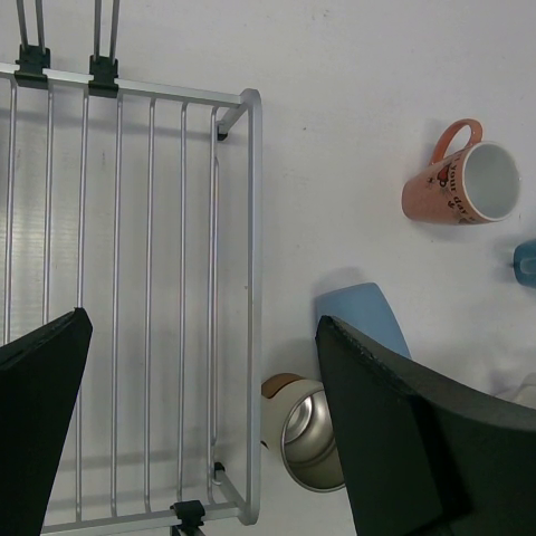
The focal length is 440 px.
To avoid the salmon-pink mug, the gripper should sidestep left.
Decreasing the gripper's distance from the dish rack at pixel [6, 256] requires a lateral move to the left.
